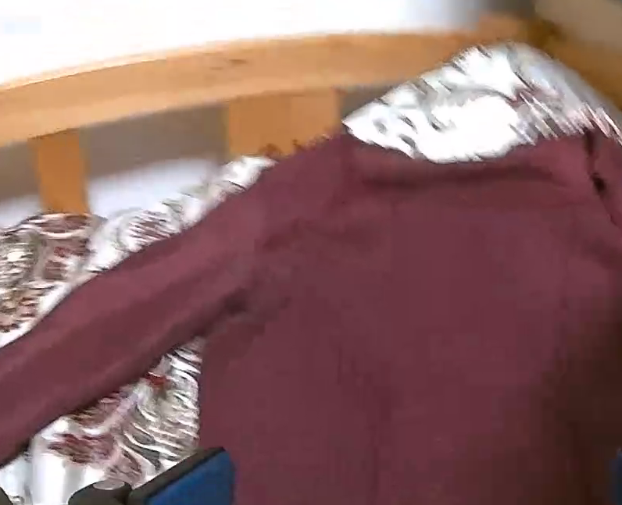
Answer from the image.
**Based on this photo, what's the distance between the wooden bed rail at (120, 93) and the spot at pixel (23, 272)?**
Best guess: 18.8 cm.

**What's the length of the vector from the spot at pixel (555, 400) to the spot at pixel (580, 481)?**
Straight line: 6.1 cm.

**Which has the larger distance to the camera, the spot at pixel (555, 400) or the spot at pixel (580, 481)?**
Probably the spot at pixel (555, 400).

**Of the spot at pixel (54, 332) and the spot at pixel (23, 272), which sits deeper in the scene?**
The spot at pixel (23, 272) is further away.

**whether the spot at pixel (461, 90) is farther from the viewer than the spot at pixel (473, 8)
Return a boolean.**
false

